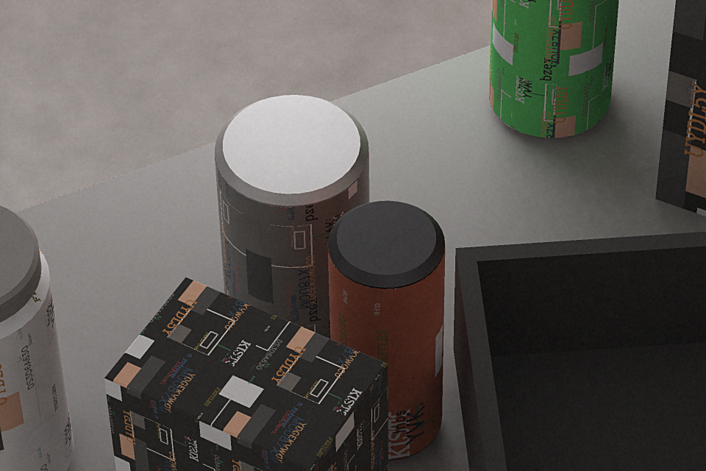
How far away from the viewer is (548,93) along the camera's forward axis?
141.2 cm

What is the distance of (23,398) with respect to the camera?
1225mm

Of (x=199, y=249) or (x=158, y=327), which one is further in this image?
(x=199, y=249)

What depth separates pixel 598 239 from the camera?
1293 mm

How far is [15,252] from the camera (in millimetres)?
1196

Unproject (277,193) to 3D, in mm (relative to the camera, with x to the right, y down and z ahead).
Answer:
(-35, -20, 1268)

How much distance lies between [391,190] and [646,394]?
18.7cm

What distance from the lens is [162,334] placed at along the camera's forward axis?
112.5 cm

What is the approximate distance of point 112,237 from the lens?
1400 millimetres

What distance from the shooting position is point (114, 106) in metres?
2.77

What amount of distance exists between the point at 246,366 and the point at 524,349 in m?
0.26

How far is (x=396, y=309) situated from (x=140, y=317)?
19.7 centimetres

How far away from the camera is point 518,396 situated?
52.02 inches

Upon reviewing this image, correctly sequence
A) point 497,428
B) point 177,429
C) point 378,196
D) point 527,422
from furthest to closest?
point 378,196 → point 527,422 → point 497,428 → point 177,429

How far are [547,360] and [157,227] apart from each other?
0.22 metres

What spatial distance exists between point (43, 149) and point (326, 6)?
1.158 ft

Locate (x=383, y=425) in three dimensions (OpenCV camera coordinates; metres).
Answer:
(0.013, 0.080, 1.139)

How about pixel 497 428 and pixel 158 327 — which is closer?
pixel 158 327

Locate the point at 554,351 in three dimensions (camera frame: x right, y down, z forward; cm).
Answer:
(10.0, 5.8, 133.9)

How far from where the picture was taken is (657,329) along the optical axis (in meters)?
1.33

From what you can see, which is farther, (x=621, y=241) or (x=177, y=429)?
(x=621, y=241)

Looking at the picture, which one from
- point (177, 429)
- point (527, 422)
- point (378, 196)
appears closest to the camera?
point (177, 429)

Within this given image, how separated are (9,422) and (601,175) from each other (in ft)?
1.20
